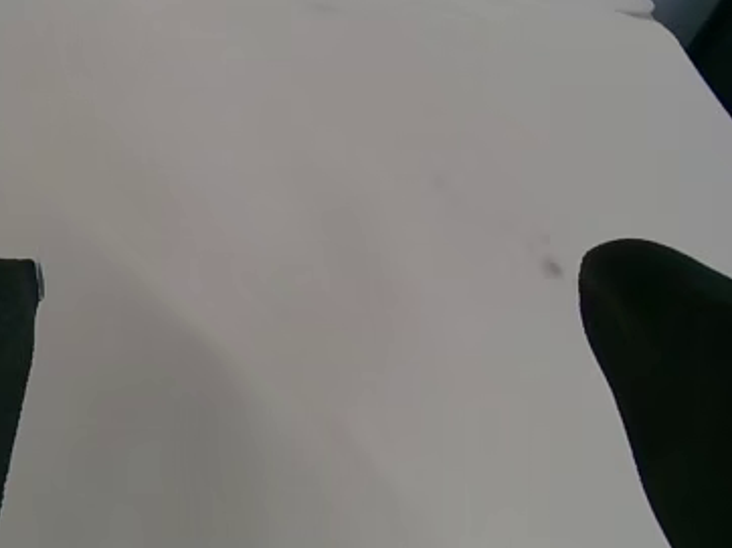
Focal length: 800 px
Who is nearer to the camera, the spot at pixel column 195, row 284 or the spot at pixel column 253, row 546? The spot at pixel column 253, row 546.
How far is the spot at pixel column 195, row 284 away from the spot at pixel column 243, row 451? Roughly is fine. 0.04 metres.
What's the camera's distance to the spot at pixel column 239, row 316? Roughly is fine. 0.18 metres.
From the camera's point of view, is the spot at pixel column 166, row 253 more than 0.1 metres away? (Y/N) Y.
